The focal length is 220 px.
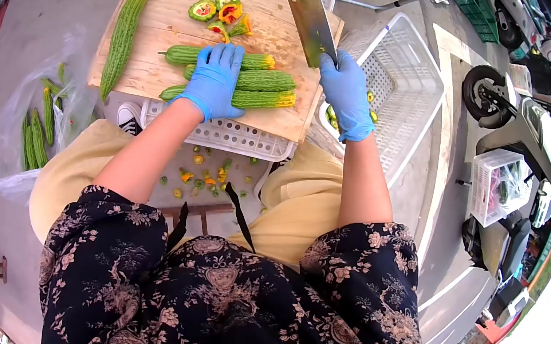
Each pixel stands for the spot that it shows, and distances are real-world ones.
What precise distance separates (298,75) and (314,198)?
26.4cm

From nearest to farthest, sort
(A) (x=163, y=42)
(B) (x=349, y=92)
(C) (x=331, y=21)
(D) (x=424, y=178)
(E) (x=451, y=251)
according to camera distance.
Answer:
1. (B) (x=349, y=92)
2. (A) (x=163, y=42)
3. (C) (x=331, y=21)
4. (D) (x=424, y=178)
5. (E) (x=451, y=251)

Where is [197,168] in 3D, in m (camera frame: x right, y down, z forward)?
(-0.288, -0.017, 0.794)

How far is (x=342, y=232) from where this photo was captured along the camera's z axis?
1.042ft

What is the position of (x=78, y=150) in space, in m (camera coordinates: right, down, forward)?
(-0.480, -0.071, 0.390)

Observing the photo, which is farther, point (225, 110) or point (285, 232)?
point (285, 232)

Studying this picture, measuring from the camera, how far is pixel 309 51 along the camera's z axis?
341 millimetres

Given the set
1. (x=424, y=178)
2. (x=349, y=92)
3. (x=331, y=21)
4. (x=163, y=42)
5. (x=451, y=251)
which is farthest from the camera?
(x=451, y=251)

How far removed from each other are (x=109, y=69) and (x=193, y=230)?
2.113 ft

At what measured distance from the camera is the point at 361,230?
0.30 metres

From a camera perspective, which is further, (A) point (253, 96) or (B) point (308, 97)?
(B) point (308, 97)

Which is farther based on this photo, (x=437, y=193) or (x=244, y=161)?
(x=437, y=193)

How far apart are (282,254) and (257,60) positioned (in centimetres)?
37.7

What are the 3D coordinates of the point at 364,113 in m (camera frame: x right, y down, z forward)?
(0.122, -0.083, 0.284)

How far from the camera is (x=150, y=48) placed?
0.36 m

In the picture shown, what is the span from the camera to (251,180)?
851 millimetres

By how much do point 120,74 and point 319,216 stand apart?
48.3 centimetres

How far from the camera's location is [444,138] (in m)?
1.10

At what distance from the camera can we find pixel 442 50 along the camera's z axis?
93.8 centimetres

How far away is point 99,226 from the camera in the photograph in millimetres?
195

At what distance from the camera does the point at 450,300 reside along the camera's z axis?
162.9cm

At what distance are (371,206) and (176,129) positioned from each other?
302 mm

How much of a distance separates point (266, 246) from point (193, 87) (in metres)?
0.33
